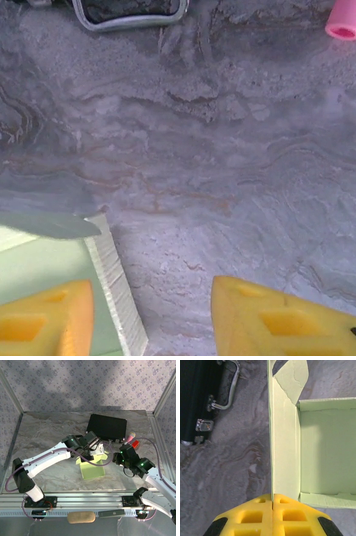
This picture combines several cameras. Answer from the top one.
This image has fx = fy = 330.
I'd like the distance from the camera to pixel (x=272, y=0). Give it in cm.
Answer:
Somewhere near 24.4 centimetres.
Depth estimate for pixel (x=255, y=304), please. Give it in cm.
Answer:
7.6 centimetres from the camera.
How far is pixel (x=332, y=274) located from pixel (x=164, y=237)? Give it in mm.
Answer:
I'd say 112 millimetres.
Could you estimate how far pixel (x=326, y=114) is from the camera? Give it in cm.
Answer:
I'd estimate 22.5 centimetres.
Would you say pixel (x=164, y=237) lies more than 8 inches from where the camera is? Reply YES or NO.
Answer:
YES.
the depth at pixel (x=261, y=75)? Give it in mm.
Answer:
Depth: 241 millimetres.
